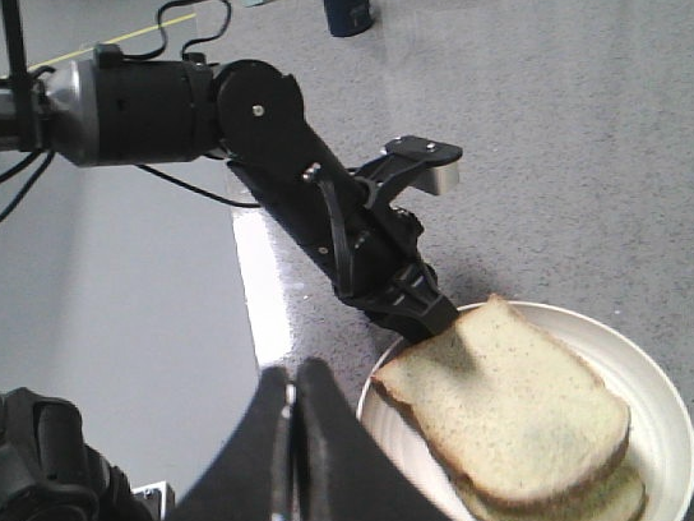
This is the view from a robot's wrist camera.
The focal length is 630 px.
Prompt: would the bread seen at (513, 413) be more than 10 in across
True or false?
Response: false

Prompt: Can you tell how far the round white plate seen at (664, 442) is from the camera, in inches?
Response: I'd say 14.8 in.

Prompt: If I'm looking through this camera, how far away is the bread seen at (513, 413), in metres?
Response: That's 0.371 m.

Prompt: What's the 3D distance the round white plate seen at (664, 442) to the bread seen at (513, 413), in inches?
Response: They're about 3.6 in apart.

